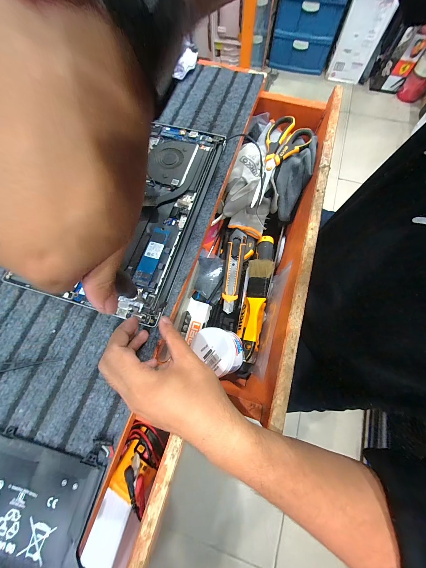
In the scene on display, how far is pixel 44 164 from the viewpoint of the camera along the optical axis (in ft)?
0.236

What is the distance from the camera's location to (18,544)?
0.641 ft

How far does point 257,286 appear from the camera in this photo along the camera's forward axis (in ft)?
1.262

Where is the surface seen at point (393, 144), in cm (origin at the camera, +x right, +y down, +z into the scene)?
(125.0, -96.7, 146.6)

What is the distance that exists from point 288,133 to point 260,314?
1.235 ft

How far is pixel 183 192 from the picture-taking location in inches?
12.32

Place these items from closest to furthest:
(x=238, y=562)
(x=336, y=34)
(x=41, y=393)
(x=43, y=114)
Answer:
(x=43, y=114) < (x=41, y=393) < (x=238, y=562) < (x=336, y=34)

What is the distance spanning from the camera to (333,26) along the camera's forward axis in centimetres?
146.8

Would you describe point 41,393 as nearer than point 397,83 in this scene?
Yes

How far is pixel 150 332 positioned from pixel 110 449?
12.3 centimetres

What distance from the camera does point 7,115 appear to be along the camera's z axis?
65 mm

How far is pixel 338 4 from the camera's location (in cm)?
139.6

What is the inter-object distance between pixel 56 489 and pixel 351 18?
8.211 ft

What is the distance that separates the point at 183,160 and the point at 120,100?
302 millimetres

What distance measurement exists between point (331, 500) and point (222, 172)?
416mm

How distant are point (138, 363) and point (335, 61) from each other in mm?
2447

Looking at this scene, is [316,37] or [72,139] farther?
[316,37]

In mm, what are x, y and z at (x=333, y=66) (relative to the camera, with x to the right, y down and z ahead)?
(923, -1664, 1620)

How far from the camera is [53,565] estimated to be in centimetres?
19.2

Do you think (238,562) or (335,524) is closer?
(335,524)

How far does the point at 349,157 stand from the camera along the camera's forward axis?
148.5cm

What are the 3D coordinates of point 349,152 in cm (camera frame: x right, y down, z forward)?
(96.2, -92.5, 149.1)

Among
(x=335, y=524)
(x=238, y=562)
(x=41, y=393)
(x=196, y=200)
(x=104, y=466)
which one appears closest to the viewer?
(x=335, y=524)
